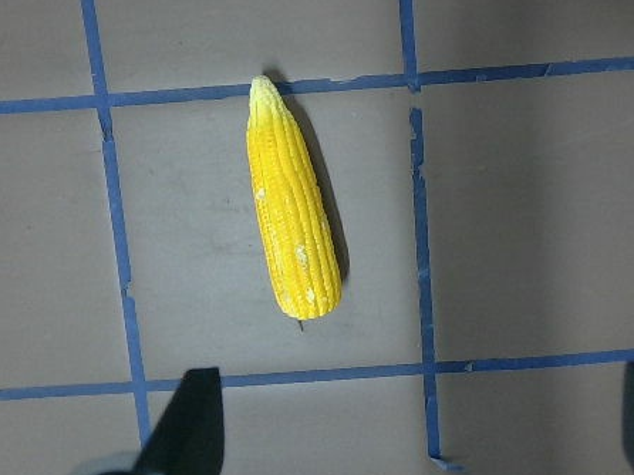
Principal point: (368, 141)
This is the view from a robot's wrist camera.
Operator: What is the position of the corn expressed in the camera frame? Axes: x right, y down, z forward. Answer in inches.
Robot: (-2.2, 2.6, 19.5)
